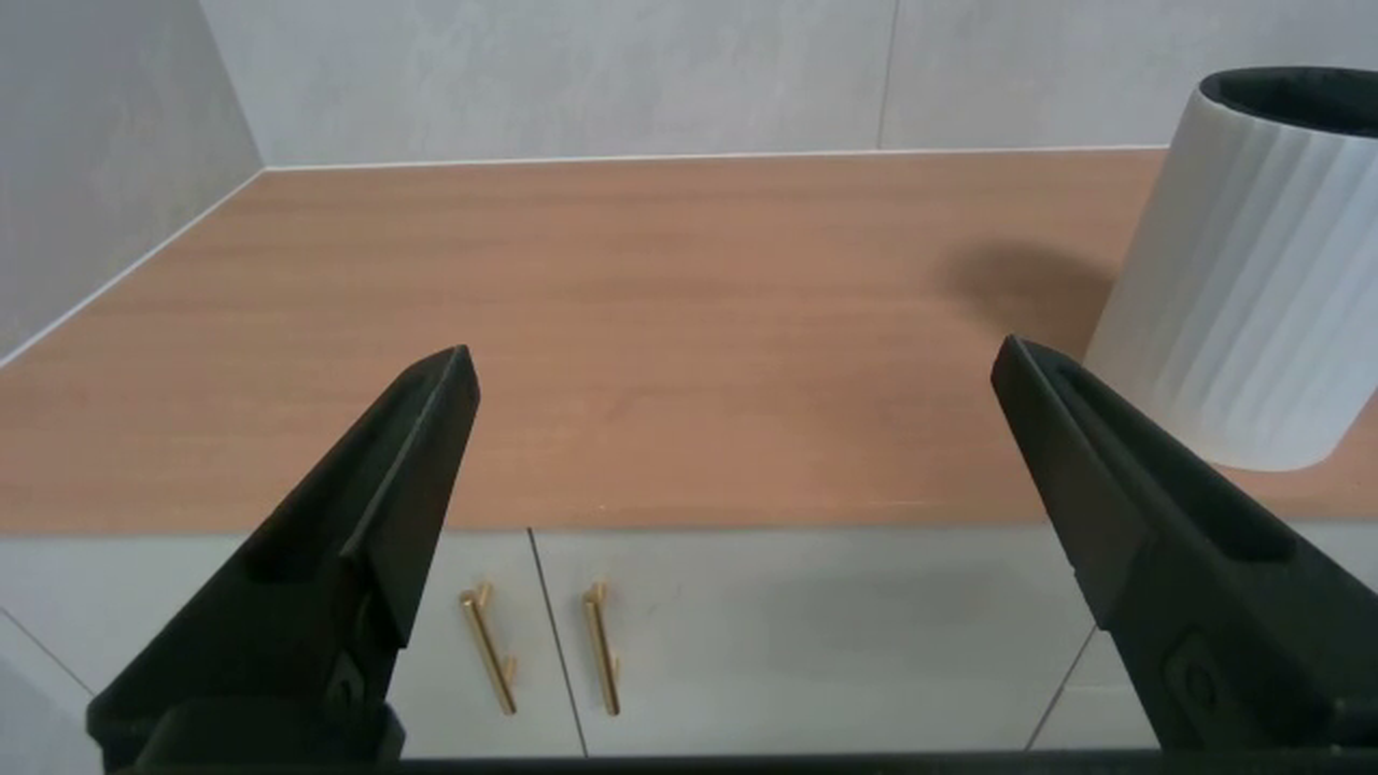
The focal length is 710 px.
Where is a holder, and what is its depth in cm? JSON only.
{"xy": [1273, 280], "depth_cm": 37.0}
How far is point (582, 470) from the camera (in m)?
0.45
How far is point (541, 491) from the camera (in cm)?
44.0
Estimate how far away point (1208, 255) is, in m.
0.39
